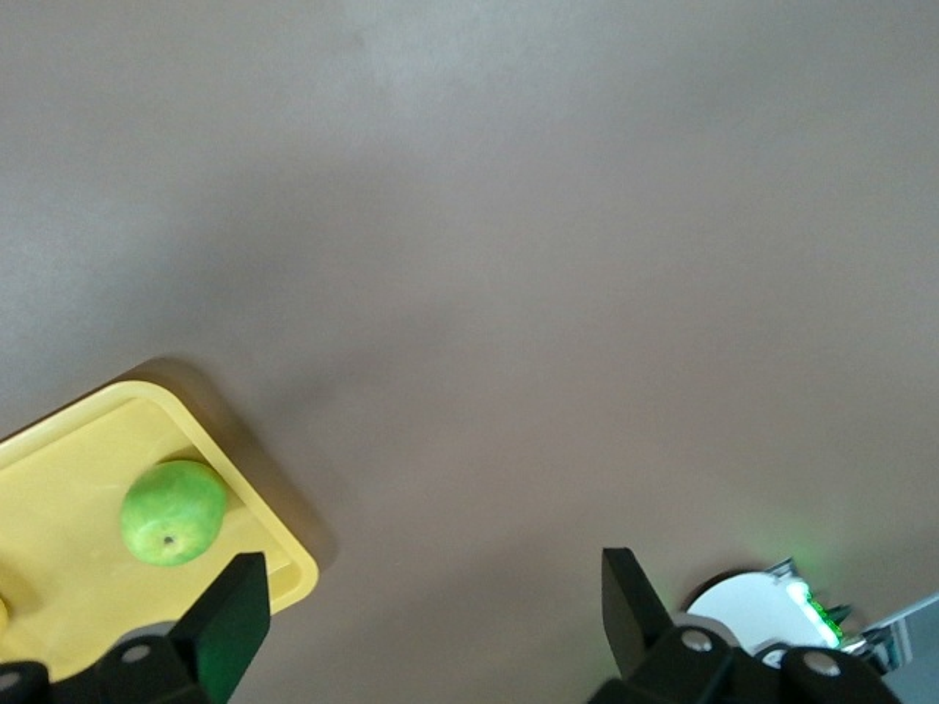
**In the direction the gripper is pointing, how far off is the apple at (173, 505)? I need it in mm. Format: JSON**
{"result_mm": 267}

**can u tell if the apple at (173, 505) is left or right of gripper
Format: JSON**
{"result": "left"}

